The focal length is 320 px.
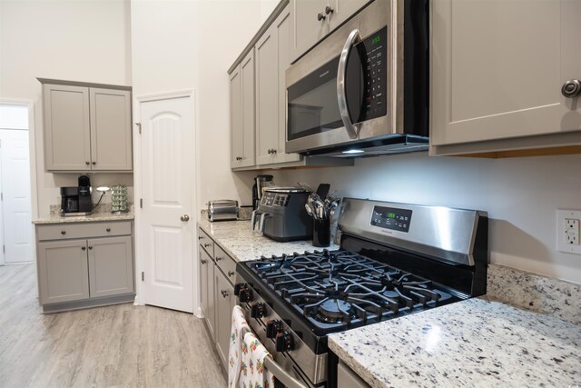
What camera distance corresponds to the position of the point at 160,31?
3.07 metres

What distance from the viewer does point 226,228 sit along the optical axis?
2453mm

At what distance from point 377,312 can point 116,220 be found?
3.07 m

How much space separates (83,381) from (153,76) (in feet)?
8.34

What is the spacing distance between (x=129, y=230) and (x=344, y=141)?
9.45 ft

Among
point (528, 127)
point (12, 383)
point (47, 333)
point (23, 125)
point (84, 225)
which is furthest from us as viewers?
point (23, 125)

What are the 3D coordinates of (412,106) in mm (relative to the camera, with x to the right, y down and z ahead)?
(357, -255, 936)

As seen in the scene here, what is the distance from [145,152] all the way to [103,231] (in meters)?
0.91

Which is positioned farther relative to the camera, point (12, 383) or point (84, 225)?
point (84, 225)

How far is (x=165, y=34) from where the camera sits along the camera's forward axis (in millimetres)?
3059

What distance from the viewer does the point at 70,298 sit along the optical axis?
3098 mm

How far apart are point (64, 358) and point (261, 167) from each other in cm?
194

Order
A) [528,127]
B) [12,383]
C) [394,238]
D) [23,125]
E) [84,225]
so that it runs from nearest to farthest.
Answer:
[528,127] → [394,238] → [12,383] → [84,225] → [23,125]

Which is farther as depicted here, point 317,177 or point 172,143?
point 172,143

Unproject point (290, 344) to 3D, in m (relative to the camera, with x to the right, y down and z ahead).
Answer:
(0.00, 0.42, 0.89)

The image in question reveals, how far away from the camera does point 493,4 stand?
0.72 metres

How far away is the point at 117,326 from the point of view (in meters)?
2.77

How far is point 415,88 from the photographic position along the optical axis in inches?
36.9

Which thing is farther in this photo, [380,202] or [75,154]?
[75,154]

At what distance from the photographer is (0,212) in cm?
458

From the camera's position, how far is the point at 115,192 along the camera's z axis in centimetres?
350

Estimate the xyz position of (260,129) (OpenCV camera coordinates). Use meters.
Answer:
(-0.21, -0.45, 2.25)

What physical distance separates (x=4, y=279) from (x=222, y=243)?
3884 mm
